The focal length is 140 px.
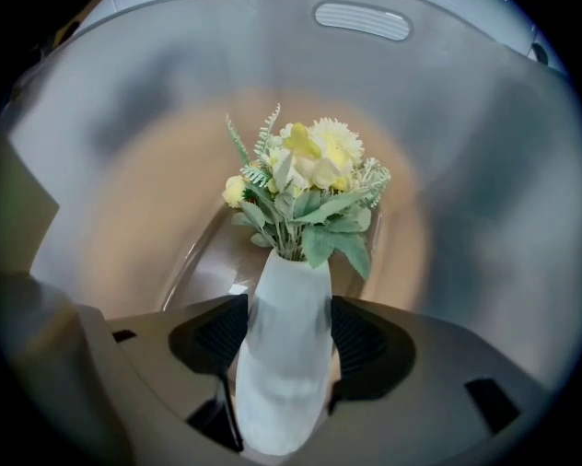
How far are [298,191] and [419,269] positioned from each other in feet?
0.721

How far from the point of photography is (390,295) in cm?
15.6

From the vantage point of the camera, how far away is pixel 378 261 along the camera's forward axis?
0.575ft

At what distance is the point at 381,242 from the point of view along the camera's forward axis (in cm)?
18.4

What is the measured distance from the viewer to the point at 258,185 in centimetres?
11.7

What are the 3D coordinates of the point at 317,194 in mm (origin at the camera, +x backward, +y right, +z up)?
(-103, 20, 29)

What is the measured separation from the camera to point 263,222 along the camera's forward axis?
12.0 centimetres

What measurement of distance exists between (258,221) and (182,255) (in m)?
0.118

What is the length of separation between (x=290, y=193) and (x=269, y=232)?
4.0 centimetres

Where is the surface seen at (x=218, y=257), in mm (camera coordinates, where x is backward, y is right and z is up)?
(-157, -87, -30)

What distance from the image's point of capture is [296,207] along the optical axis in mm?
103

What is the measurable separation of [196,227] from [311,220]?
15.3 cm

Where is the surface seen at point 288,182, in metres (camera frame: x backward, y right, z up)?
(-0.100, -0.002, 0.038)

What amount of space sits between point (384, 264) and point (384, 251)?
0.062 feet

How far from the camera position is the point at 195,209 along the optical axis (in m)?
0.166

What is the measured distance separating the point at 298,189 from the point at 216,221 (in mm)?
125

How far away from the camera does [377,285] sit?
0.163 meters

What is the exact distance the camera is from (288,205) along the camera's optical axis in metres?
0.103
